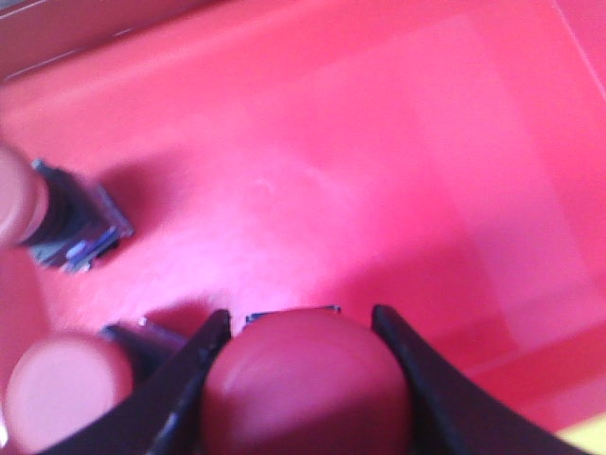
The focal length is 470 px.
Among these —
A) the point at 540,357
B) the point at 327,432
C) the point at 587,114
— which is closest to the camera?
the point at 327,432

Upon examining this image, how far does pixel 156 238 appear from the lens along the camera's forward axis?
0.226 metres

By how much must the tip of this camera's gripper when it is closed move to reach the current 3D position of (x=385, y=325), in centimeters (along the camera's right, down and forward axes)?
(1.6, -0.8, -1.6)

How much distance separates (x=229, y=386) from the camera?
0.265 ft

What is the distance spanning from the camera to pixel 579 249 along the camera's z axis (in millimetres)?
213

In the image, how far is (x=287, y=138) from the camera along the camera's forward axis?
231 mm

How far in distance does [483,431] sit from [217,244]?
172 millimetres

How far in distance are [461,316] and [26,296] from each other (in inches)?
7.96

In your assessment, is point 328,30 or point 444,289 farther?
point 328,30

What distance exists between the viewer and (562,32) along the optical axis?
233 mm

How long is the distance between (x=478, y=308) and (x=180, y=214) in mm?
146

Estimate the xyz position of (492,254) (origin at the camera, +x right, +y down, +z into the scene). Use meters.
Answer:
(0.089, 0.017, 0.215)

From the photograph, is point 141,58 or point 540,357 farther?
point 141,58

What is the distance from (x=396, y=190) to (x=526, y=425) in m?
0.162

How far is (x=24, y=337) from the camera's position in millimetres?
216

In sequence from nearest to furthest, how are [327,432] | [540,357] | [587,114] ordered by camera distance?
[327,432]
[540,357]
[587,114]

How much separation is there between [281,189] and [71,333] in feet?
0.371

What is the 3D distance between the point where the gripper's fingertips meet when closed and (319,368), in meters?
0.034

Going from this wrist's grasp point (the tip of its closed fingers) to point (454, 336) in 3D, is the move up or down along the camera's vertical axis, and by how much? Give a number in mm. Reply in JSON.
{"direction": "down", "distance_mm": 22}

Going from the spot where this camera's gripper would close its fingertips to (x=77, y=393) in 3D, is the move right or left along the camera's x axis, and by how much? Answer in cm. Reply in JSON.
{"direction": "left", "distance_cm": 6.9}

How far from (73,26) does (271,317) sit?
7.98 inches

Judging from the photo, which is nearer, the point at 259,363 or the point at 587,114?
the point at 259,363

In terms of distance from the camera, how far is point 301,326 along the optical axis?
0.088 metres

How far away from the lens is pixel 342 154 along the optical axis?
0.748 ft

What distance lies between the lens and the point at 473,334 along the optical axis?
21.0 centimetres

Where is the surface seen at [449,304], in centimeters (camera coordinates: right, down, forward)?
(6.8, 4.0, 21.3)

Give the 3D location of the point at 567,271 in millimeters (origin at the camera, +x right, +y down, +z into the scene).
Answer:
(121, 25, 212)
